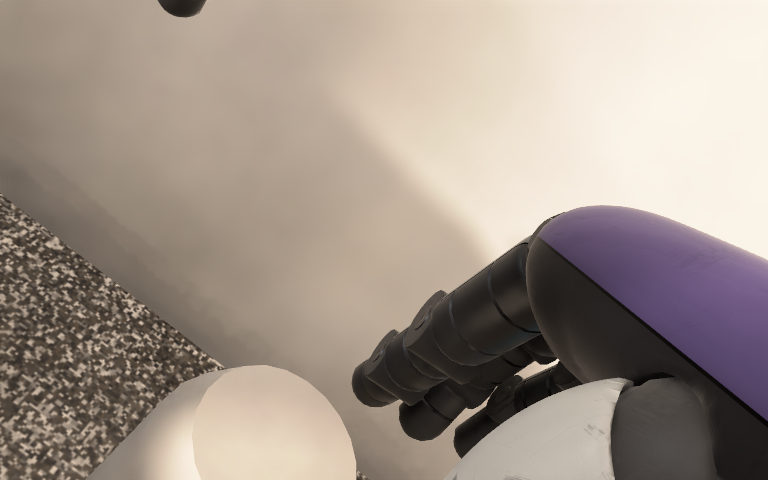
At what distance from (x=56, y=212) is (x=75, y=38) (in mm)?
221

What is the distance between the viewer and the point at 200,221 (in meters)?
0.766

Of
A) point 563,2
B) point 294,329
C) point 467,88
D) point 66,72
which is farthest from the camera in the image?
point 294,329

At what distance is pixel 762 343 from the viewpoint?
4.47 inches

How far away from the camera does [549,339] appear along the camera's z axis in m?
0.188

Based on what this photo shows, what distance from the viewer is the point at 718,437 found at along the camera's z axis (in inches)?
4.37

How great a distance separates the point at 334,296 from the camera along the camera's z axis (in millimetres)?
771

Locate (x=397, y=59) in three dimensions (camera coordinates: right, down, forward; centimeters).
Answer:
(1.2, -15.5, 61.3)

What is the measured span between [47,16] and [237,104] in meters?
0.202

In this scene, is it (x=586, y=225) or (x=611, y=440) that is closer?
(x=611, y=440)

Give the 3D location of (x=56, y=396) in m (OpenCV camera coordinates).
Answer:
(-0.281, 0.134, 0.612)

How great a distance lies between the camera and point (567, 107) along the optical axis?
59.5 cm

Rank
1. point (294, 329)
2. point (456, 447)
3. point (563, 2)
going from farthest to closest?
point (294, 329) → point (563, 2) → point (456, 447)

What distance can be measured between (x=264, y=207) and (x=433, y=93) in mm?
222

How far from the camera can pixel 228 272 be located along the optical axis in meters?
0.793

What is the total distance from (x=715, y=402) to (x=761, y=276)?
30 mm

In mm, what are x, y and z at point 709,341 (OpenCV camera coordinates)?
(56, 17, 122)

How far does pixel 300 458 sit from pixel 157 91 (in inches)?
21.11

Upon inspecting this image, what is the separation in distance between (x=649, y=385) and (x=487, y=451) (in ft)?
0.107

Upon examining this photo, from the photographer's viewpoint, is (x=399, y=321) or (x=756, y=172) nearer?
(x=756, y=172)

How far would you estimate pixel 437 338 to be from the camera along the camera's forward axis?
0.880 ft

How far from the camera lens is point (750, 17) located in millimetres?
524

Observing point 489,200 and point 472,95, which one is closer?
point 472,95
